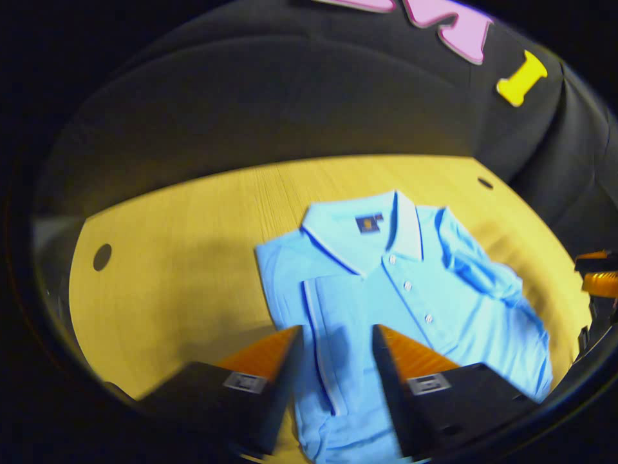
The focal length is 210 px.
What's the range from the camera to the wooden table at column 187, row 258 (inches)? 9.0
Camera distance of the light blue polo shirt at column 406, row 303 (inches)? 7.6
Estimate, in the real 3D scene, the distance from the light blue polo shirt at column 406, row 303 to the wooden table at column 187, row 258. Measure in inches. 10.4
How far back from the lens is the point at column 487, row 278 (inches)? 7.4
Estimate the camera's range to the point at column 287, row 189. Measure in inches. 12.8
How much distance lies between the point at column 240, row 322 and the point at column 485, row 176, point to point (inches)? 29.4
